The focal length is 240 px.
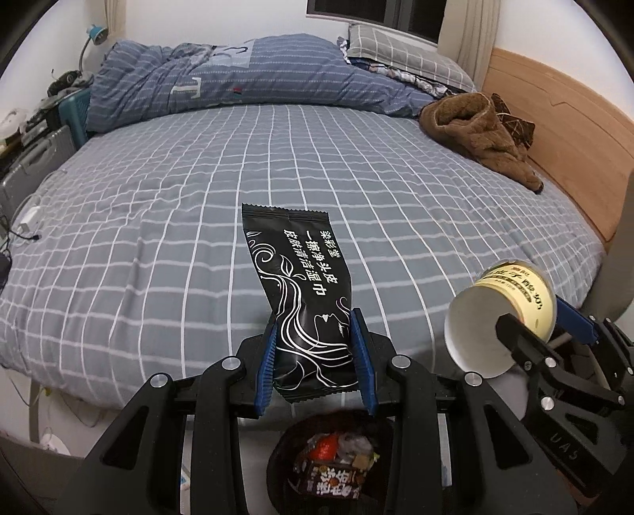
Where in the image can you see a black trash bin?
[277, 467]

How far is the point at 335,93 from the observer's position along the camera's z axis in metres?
0.768

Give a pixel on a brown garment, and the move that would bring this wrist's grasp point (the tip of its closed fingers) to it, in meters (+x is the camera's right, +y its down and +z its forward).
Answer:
(476, 135), offset (0.502, -0.424, 0.430)

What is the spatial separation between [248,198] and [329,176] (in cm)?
14.9

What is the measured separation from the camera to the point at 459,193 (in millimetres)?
435

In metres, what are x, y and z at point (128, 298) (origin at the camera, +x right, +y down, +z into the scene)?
(-0.202, 0.041, 0.206)

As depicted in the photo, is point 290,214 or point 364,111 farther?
point 364,111

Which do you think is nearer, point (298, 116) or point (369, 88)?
point (298, 116)

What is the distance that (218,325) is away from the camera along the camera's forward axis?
0.210 meters

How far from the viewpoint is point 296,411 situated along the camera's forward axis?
0.636 feet

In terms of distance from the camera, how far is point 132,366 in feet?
0.566

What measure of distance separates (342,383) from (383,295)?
6.27 inches

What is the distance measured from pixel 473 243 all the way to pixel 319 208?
255mm

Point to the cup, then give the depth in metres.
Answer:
(510, 301), 0.103 metres

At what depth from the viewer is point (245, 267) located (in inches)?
10.24

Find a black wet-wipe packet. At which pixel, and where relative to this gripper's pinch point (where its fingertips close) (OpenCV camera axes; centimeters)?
(302,293), offset (-0.5, -2.0, -2.0)

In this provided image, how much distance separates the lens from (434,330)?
22.5cm

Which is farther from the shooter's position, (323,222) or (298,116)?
(298,116)

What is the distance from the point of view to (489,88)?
88.7cm

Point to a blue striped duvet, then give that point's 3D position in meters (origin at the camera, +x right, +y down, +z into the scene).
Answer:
(245, 75), at (-0.249, -0.668, 0.665)

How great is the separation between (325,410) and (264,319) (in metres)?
0.106

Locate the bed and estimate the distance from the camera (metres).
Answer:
(198,198), 0.332 metres

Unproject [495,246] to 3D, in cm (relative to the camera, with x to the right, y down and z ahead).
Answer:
(31.0, -2.4, 33.3)
